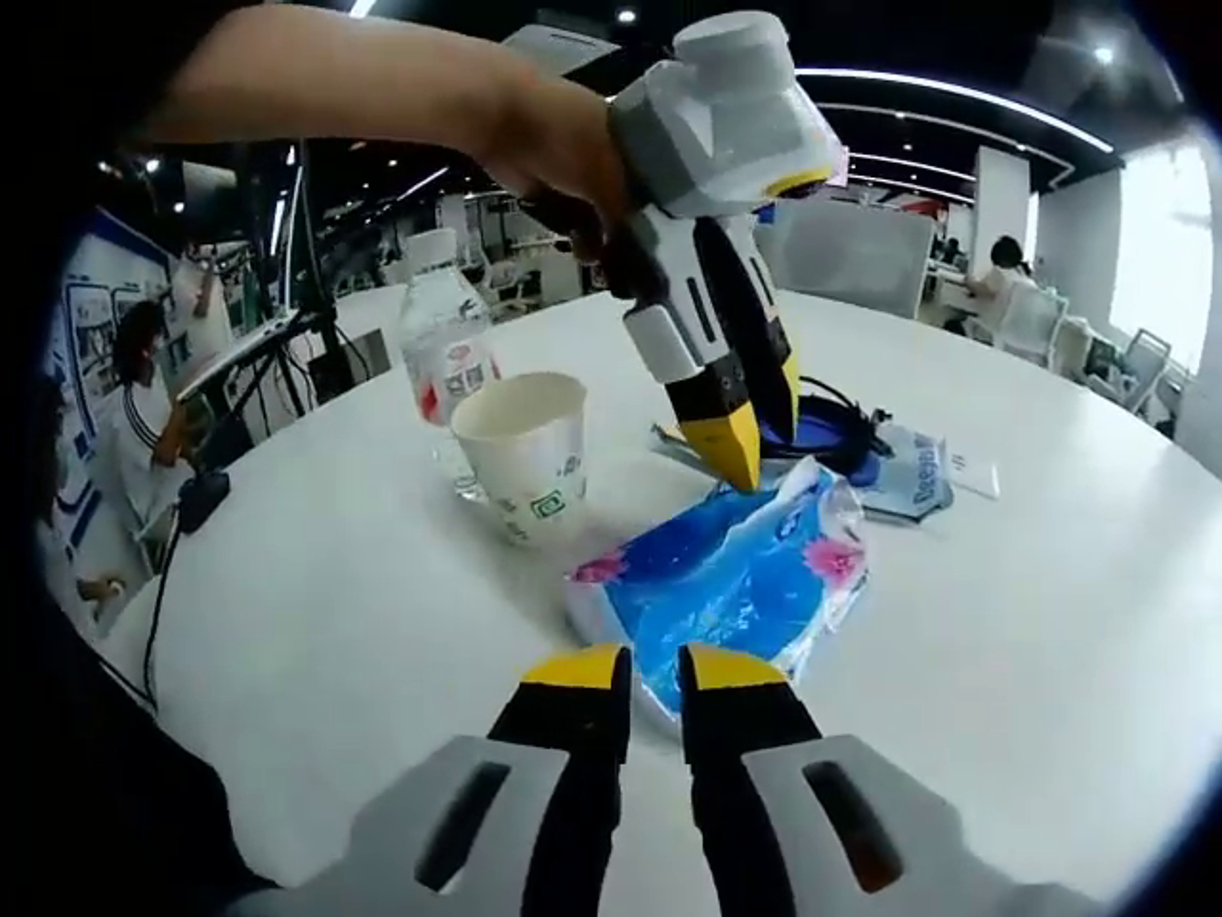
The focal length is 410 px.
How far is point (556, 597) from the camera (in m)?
0.207
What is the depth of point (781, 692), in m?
0.080
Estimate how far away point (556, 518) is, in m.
0.224
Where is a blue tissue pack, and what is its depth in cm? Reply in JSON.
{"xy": [757, 572], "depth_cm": 17.8}
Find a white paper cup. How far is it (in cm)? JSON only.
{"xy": [541, 497], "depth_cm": 21.0}
